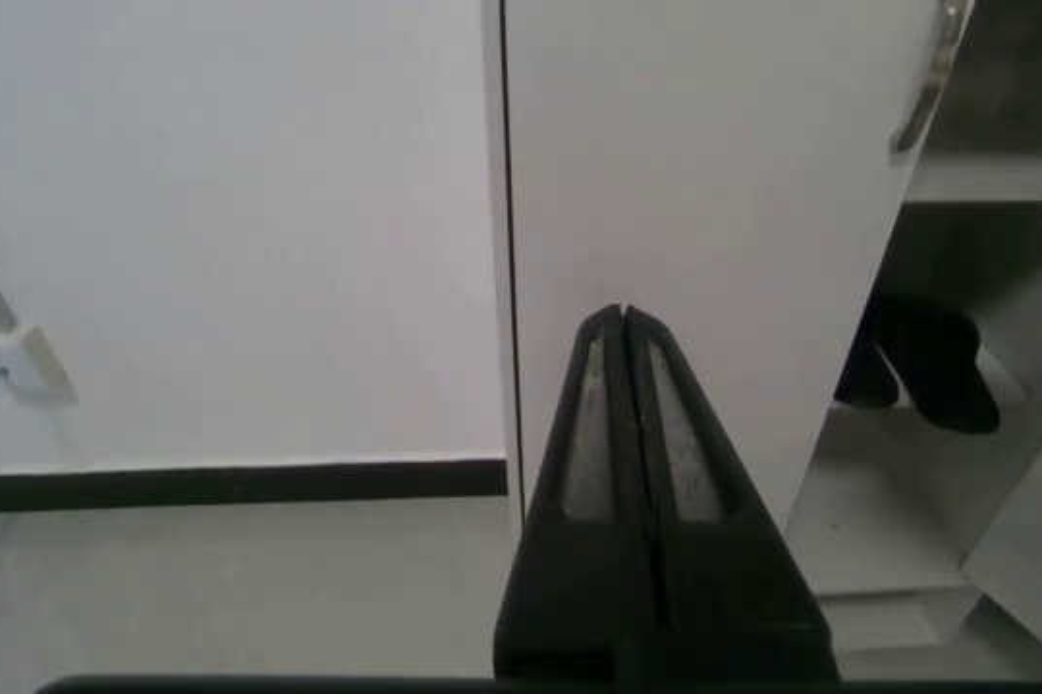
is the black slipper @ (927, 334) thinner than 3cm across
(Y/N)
N
